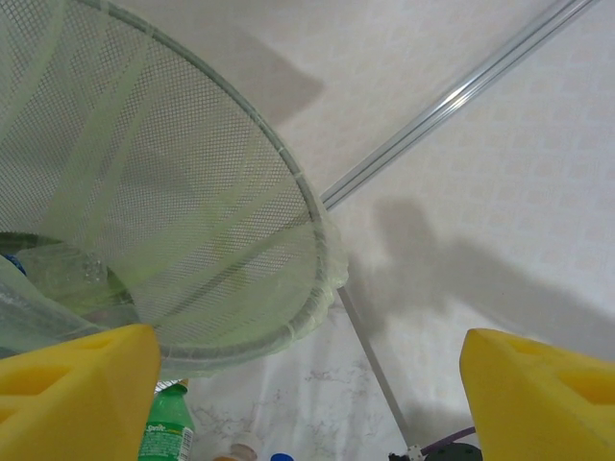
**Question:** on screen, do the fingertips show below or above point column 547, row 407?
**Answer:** The fingertips appear above point column 547, row 407 in the photo.

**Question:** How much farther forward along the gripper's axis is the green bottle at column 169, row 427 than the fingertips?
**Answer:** Approximately 5.6 inches.

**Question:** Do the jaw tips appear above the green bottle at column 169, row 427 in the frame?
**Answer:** Yes.

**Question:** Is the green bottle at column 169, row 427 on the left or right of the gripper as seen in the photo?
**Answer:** Left, judging by the image.

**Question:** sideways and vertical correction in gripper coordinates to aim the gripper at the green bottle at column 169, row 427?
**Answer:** It's 5.2 inches to the left and 10.3 inches down.

